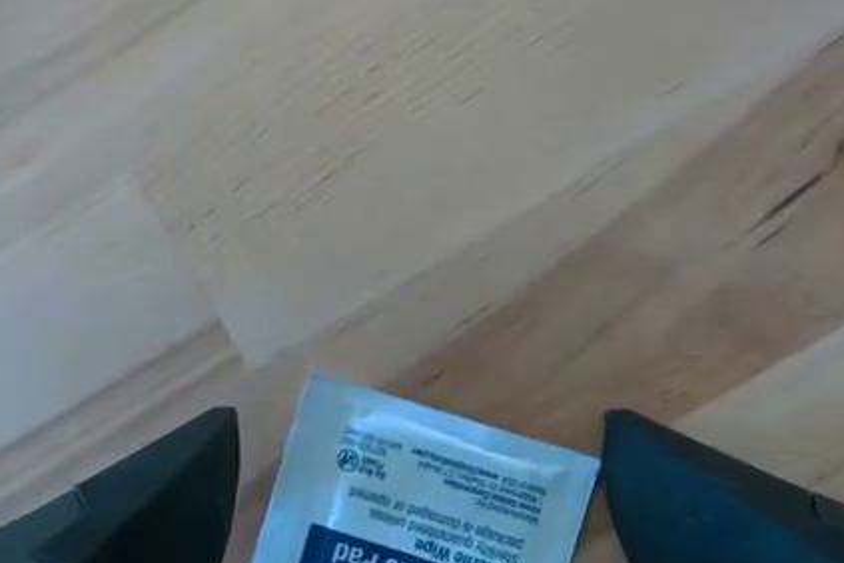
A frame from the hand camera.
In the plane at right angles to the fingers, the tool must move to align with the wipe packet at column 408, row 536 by 5 millimeters to the left and 6 millimeters down.
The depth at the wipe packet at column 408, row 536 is 96 millimeters.
